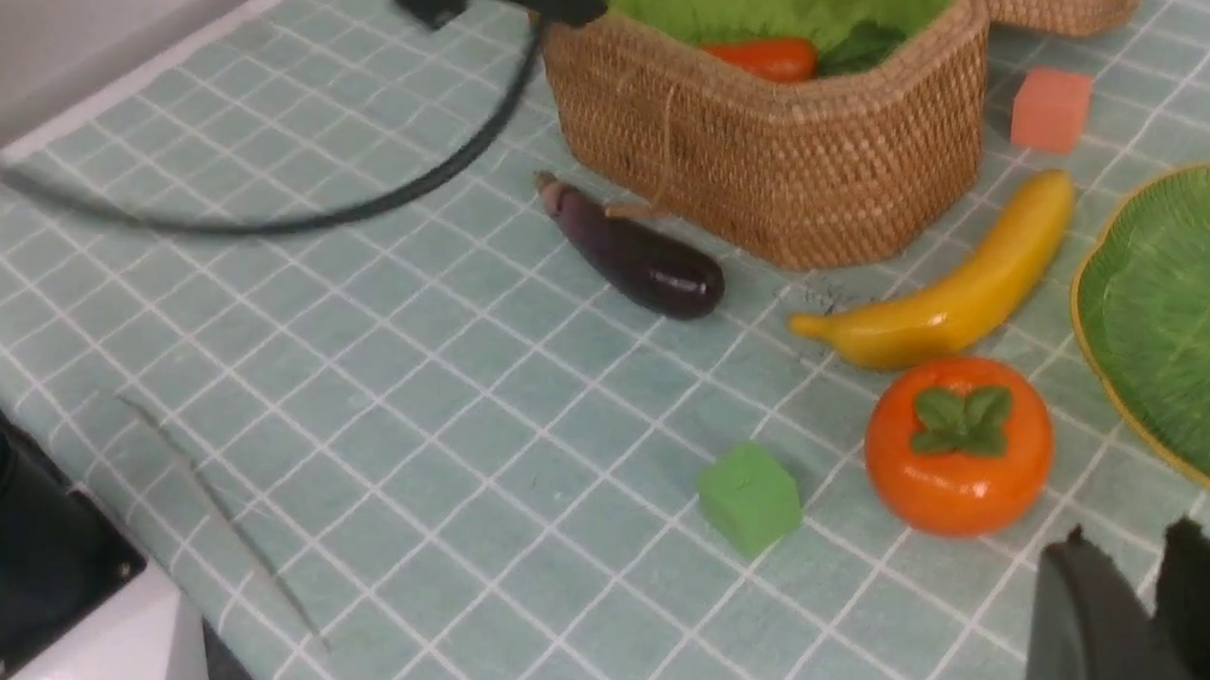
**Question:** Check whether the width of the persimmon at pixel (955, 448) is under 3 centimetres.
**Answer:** no

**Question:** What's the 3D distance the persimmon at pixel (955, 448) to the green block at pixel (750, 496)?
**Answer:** I'd say 9.6 centimetres.

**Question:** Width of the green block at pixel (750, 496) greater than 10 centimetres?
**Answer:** no

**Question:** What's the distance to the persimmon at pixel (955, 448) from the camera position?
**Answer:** It's 47.3 centimetres away.

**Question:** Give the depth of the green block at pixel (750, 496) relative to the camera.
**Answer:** Roughly 50.3 centimetres from the viewpoint.

